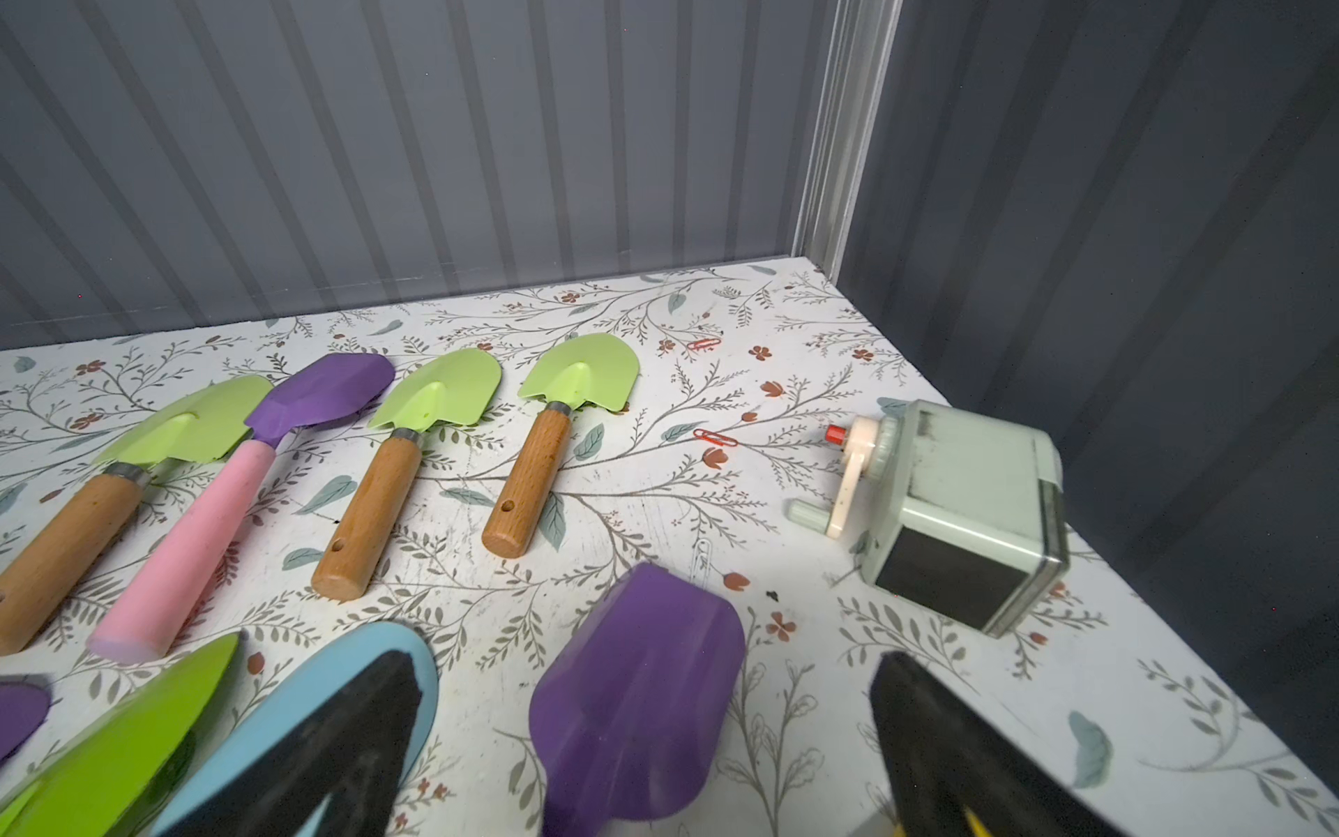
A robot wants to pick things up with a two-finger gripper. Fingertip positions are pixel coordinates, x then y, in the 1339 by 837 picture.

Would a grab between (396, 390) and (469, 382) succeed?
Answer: No

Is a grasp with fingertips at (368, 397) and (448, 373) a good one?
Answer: No

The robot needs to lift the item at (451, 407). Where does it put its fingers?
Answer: [[360, 451], [504, 439]]

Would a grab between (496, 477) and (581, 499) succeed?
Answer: Yes

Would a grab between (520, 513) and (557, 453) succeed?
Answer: No

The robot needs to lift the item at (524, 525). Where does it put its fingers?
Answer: [[507, 469], [577, 490]]

